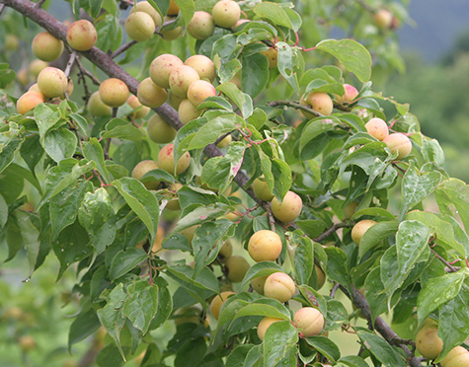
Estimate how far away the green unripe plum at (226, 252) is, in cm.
216.5
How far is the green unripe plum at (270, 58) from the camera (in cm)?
211.9
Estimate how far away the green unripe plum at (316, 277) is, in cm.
206.8
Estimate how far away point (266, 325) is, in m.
1.94
